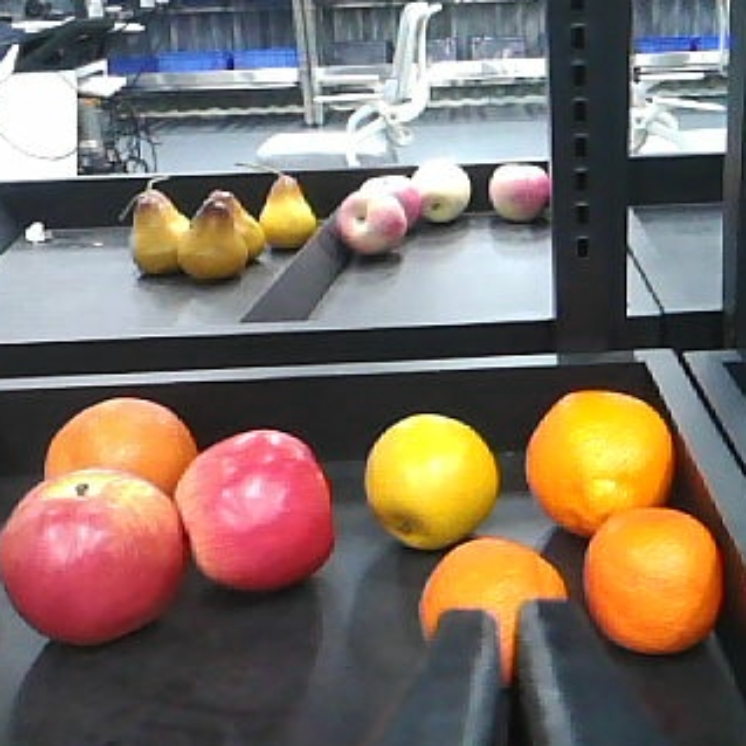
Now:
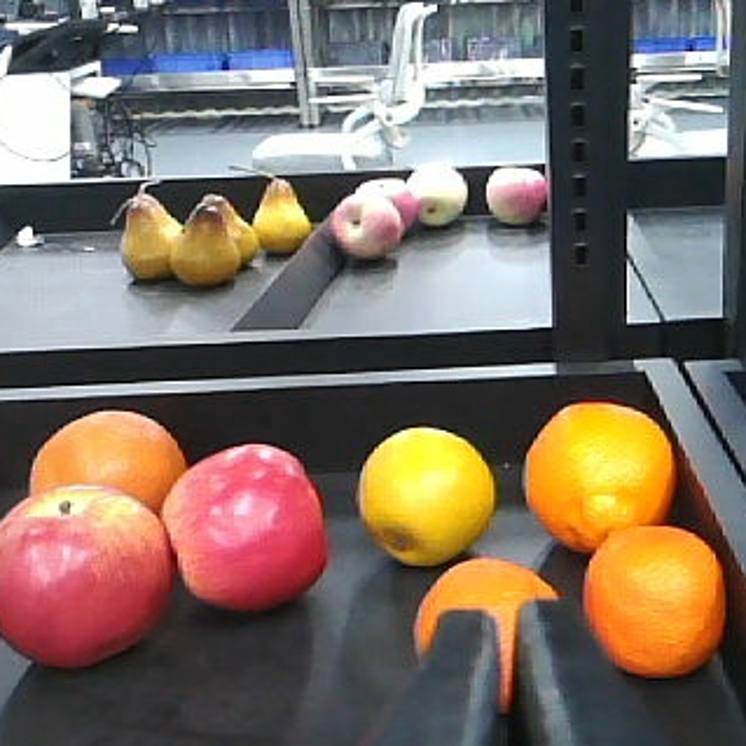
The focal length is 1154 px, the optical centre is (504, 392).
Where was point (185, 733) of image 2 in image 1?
[199, 706]
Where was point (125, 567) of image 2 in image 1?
[139, 547]
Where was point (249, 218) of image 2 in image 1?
[255, 214]
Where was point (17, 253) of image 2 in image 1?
[27, 248]
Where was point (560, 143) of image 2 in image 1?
[562, 138]
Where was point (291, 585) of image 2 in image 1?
[300, 566]
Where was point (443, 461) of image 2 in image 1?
[447, 447]
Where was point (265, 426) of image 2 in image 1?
[274, 413]
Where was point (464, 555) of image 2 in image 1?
[467, 537]
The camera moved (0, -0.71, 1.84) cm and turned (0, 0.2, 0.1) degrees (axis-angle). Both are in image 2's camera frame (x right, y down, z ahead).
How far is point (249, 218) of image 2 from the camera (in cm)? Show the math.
Same point in image 1: (255, 214)
Lens distortion: small
With the camera's turn undone = (255, 214) rotated by (0, -0.2, -0.1) degrees = (250, 214)
Shift in y = 214 - 218 = -4 px, too small to triangulate
Depth ~ 154.2 cm
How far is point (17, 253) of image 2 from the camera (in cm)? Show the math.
Same point in image 1: (27, 248)
Lens distortion: small
With the camera's turn undone = (27, 248) rotated by (0, -0.2, -0.1) degrees = (22, 249)
Shift in x = 22 - 17 = 5 px, too small to triangulate
Depth ~ 149.7 cm
